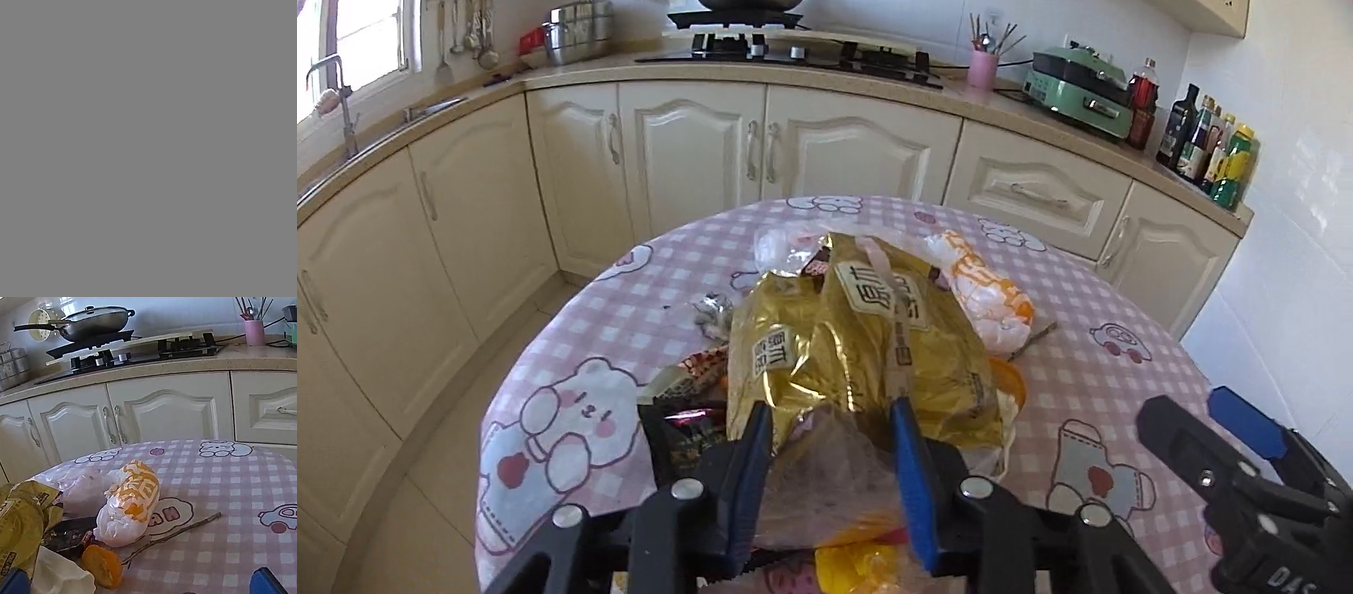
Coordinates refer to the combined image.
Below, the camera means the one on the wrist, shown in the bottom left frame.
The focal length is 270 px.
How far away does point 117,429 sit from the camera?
96.6cm

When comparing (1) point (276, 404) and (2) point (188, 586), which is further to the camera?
(1) point (276, 404)

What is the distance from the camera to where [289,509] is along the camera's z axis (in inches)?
9.65

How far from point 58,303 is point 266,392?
1327 millimetres

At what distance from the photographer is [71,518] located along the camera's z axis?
10.98 inches

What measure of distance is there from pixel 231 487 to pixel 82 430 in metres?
0.817

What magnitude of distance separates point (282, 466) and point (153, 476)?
0.167 metres

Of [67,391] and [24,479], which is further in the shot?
[24,479]

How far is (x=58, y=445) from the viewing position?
1.124m

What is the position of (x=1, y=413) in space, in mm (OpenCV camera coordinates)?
(-701, -179, 1175)

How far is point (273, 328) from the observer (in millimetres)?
1076

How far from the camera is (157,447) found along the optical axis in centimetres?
43.5

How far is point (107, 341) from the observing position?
1.091 m

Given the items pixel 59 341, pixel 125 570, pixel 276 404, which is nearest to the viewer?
pixel 125 570

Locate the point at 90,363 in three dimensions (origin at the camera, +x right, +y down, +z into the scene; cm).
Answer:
(-25.5, -37.3, 116.7)

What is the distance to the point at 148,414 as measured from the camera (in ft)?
2.926

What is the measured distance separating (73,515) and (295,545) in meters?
0.225

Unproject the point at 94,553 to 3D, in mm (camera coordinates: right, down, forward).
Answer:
(-43, 85, 201)

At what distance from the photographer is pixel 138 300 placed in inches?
49.82

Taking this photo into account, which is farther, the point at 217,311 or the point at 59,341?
the point at 59,341

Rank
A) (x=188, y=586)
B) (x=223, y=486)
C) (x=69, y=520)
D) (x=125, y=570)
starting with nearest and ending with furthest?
1. (x=188, y=586)
2. (x=125, y=570)
3. (x=69, y=520)
4. (x=223, y=486)

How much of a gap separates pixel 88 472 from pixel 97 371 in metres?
0.737
